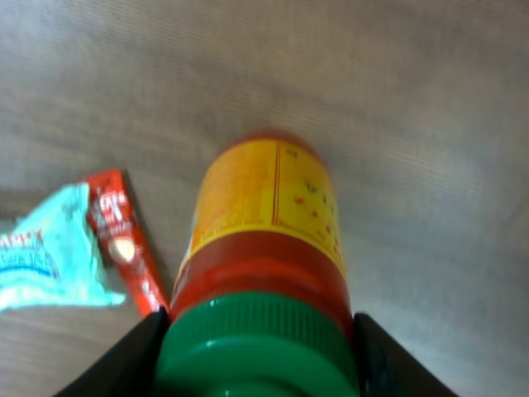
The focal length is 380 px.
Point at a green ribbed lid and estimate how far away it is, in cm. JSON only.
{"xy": [254, 350], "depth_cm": 6.4}
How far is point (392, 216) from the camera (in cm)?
25.5
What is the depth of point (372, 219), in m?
0.255
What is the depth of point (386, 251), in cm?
26.3
